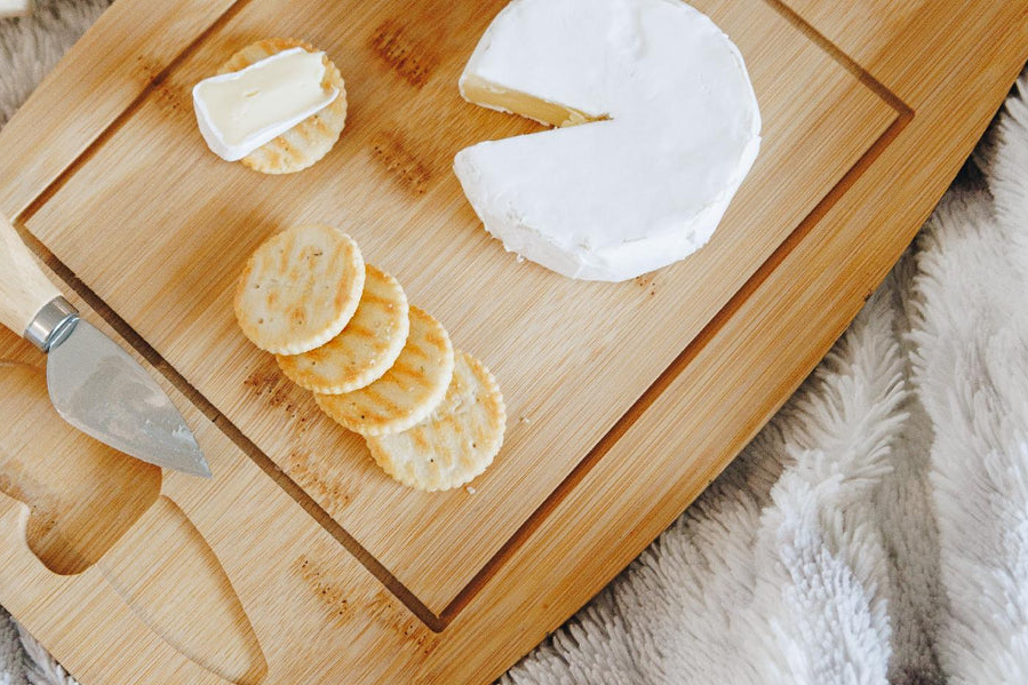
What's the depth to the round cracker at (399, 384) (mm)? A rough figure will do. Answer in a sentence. The round cracker at (399, 384) sits 497 millimeters from the camera.
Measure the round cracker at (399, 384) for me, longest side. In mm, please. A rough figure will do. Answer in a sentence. A ruler laid along the round cracker at (399, 384) would read about 43 millimeters.
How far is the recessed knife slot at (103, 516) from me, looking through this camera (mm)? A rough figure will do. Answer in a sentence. Along the camera's viewing axis, the recessed knife slot at (103, 516) is 514 millimeters out.
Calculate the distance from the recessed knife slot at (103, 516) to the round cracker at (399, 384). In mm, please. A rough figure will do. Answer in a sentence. The straight-line distance between the recessed knife slot at (103, 516) and the round cracker at (399, 384) is 109 millimeters.
